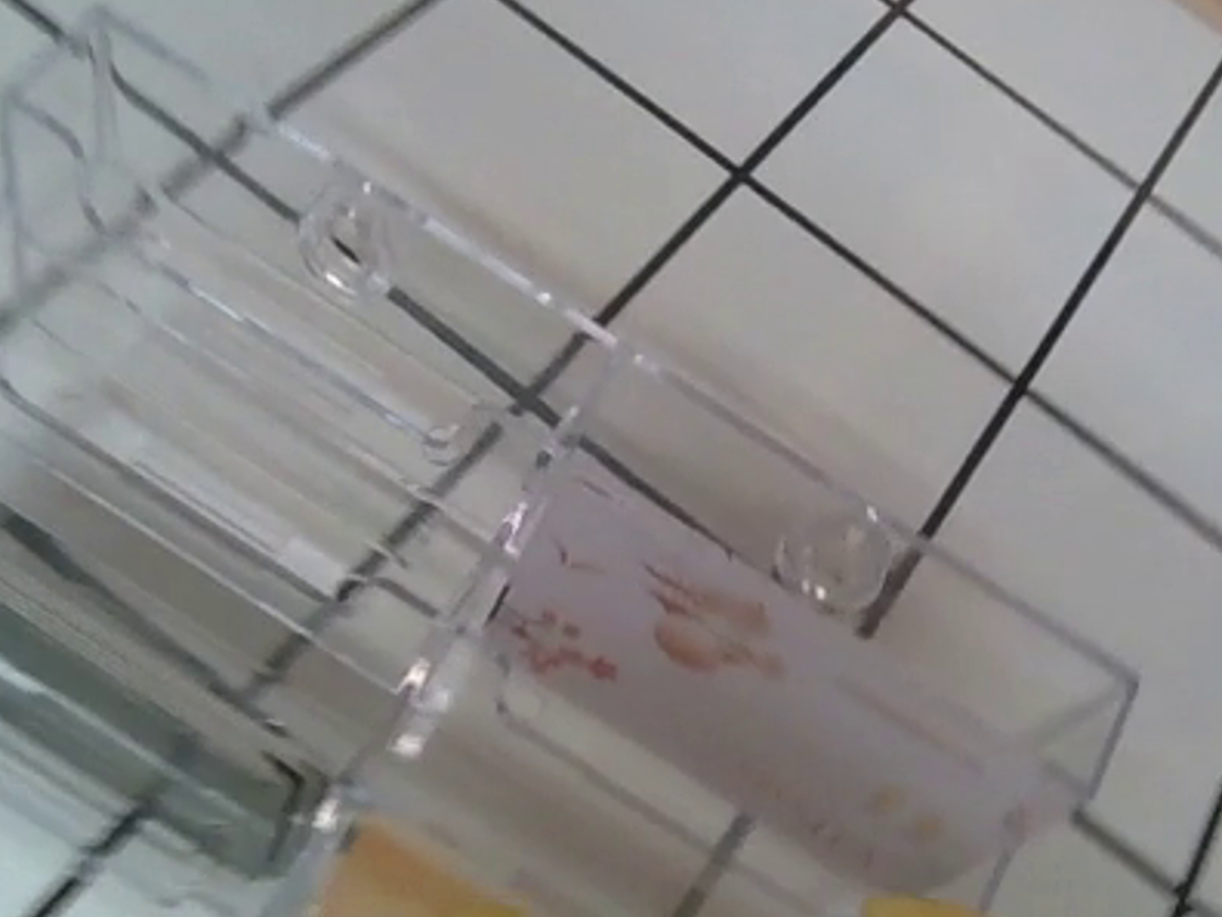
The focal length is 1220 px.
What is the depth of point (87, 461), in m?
0.26
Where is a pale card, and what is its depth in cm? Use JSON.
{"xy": [732, 690], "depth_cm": 19.6}
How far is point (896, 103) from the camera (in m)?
0.38
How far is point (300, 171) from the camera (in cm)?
30.7
